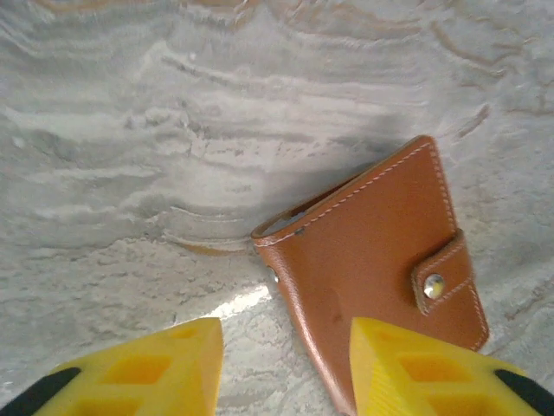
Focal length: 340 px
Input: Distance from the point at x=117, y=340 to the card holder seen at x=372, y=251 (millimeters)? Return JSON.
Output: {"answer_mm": 89}
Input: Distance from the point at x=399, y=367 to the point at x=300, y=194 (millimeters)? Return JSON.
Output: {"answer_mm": 73}
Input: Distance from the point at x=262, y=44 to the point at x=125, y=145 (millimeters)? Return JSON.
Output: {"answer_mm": 55}
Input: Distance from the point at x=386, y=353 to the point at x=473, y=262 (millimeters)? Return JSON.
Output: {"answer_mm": 131}
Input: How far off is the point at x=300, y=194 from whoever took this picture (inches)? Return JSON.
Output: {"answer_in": 5.0}
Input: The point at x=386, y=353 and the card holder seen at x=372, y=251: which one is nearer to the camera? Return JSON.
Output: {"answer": "point at x=386, y=353"}
